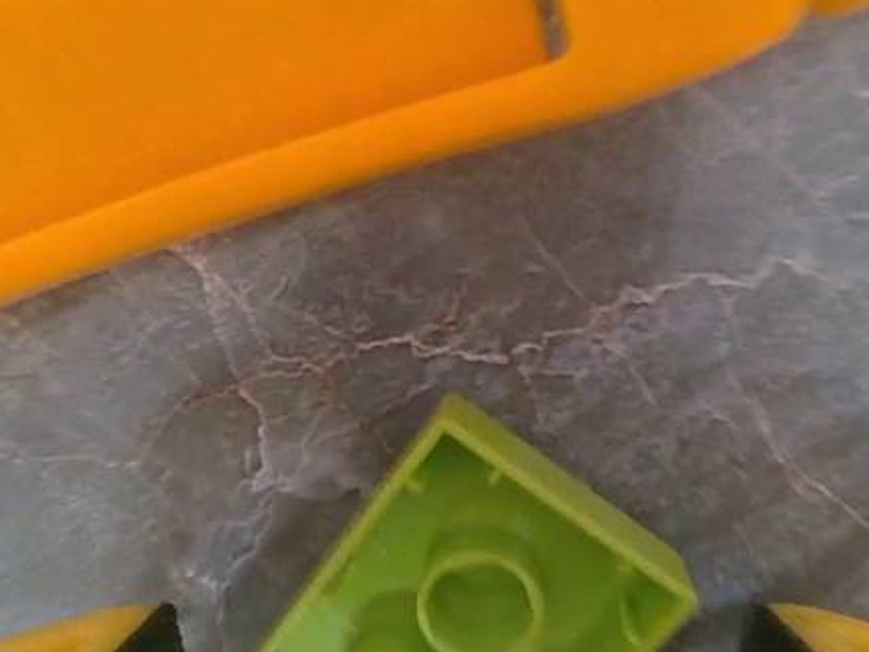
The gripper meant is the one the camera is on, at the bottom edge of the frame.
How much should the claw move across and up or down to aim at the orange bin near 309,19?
0.4 inches left, then 2.7 inches up
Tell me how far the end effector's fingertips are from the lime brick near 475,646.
Roughly 0.3 inches
